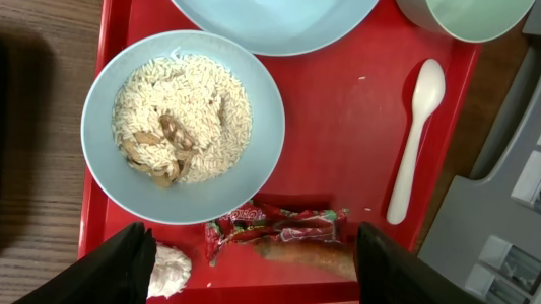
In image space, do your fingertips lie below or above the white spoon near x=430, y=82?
Below
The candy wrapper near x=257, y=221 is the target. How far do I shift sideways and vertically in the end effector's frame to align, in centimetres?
Right: 0.3 centimetres and down: 11.8 centimetres
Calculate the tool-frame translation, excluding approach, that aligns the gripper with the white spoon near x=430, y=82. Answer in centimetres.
Right: 15.6 centimetres and down: 2.3 centimetres
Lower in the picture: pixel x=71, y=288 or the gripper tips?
Pixel x=71, y=288
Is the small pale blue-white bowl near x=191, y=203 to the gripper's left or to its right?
Left
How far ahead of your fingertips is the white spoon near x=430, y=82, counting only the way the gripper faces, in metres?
About 0.205 metres
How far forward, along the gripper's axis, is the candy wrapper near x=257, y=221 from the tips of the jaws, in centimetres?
About 13.5 centimetres
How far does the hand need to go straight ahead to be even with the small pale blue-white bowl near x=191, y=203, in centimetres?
About 10.6 centimetres
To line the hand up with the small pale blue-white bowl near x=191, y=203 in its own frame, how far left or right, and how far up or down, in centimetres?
Left: 4.2 centimetres and down: 7.5 centimetres
